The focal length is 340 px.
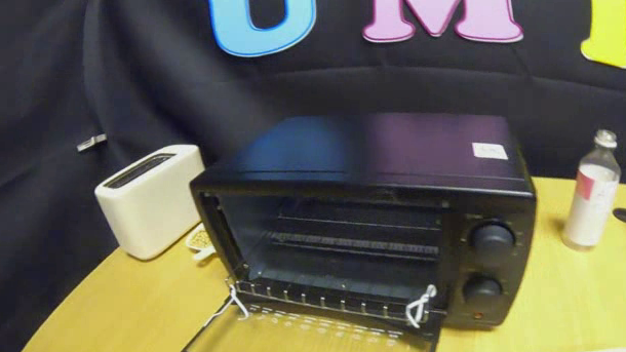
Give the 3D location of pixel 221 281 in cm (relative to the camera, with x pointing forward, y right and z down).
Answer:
(48.1, -14.7, 17.6)

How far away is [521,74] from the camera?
62.9cm

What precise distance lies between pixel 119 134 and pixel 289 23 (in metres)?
0.628

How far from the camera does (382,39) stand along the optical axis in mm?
705

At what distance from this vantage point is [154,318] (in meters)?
0.434

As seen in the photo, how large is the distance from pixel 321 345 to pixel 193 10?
3.122ft

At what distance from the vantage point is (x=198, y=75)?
86.3cm

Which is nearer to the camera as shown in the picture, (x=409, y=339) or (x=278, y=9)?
(x=409, y=339)

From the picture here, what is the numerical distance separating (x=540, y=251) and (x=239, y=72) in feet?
2.670

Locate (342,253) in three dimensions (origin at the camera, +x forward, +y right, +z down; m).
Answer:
(0.428, 0.037, 0.116)

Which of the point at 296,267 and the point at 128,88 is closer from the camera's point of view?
the point at 296,267

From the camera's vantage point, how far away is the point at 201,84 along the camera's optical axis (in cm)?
87.0

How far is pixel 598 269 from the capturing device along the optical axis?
31.2 cm

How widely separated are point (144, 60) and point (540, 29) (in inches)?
41.00

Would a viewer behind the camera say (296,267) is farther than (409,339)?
Yes

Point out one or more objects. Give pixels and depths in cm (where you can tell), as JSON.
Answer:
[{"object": "wooden tabletop", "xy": [623, 304], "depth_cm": 24.5}, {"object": "toaster oven", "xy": [377, 210]}]

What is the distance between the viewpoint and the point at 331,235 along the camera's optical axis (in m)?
0.453

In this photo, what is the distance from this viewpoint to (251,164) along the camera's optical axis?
36.2 cm
